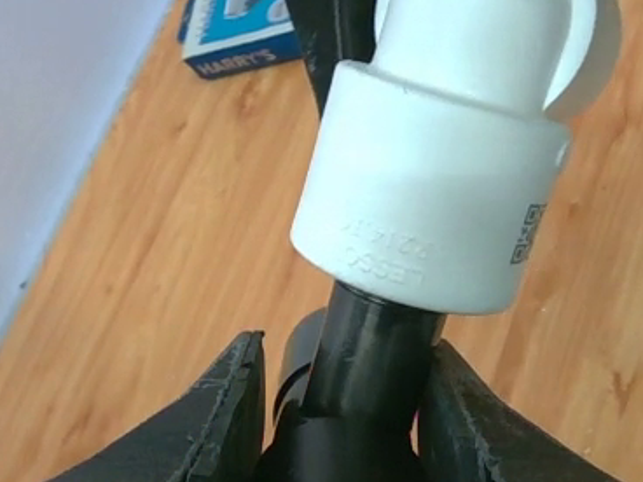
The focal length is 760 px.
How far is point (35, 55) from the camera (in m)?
0.653
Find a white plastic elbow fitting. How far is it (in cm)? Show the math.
Pixel: (441, 145)
Edge pixels: (370, 63), (566, 148)
Span in the image = sqrt((566 - 370)**2 + (148 - 63)**2) = 214 px
Physical span ~ 3.0 cm
Depth = focal length * physical span / span in the image = 760 * 3.0 / 214 = 10.7 cm
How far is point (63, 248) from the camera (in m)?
0.659
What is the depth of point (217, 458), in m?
0.087
